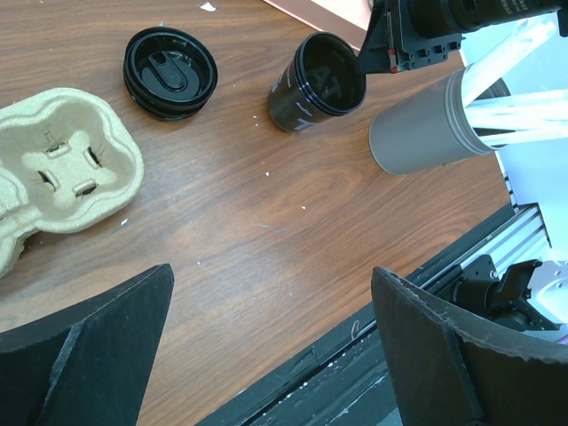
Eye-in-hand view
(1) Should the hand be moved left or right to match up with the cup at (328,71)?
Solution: Right!
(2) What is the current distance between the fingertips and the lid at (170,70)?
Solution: approx 30.0 cm
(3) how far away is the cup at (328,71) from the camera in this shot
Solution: 40.5 cm.
